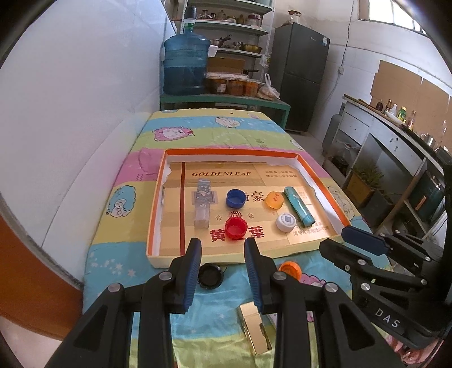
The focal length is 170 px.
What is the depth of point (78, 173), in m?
0.178
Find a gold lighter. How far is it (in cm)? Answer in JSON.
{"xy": [254, 328], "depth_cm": 13.5}
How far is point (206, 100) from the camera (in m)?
0.878
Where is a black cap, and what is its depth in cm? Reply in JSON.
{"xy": [209, 274], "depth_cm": 17.9}
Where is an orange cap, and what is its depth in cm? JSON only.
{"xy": [291, 269], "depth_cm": 19.5}
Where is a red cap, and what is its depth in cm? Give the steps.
Location: (235, 228)
Edges: (224, 228), (247, 228)
Size in pixels = 247 - 224 = 23 px
Physical size ≈ 3.2 cm
Distance = focal length × physical size / size in pixels = 170 × 3.2 / 23 = 23.7 cm
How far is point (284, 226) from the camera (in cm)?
24.0
